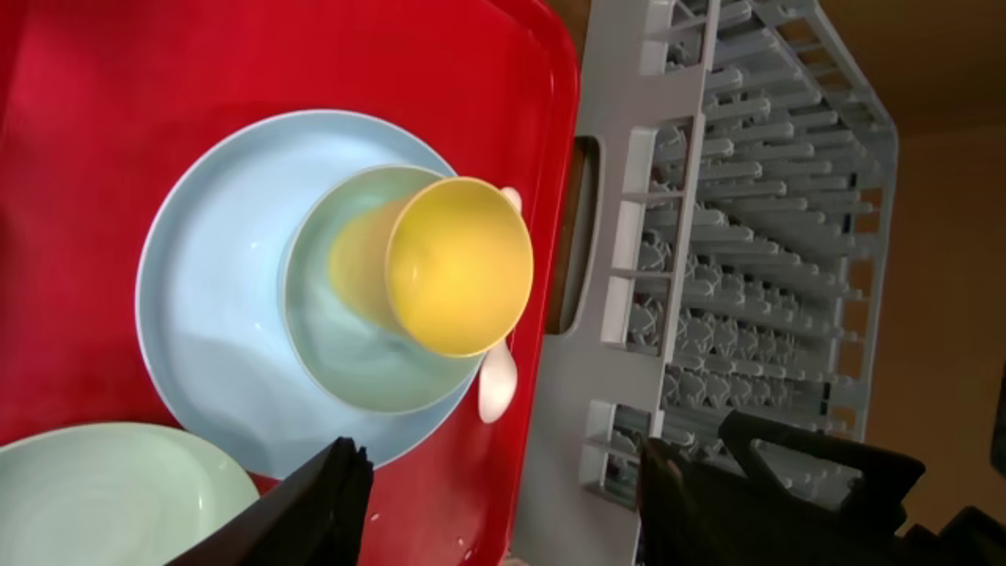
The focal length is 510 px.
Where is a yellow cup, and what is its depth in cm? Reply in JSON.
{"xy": [431, 260], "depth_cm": 28.2}
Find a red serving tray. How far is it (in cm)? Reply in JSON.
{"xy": [137, 77], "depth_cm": 21.0}
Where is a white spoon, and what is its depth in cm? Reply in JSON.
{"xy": [497, 376], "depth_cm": 34.0}
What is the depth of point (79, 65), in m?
0.20
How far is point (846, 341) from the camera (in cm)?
62.9
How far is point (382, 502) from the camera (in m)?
0.30
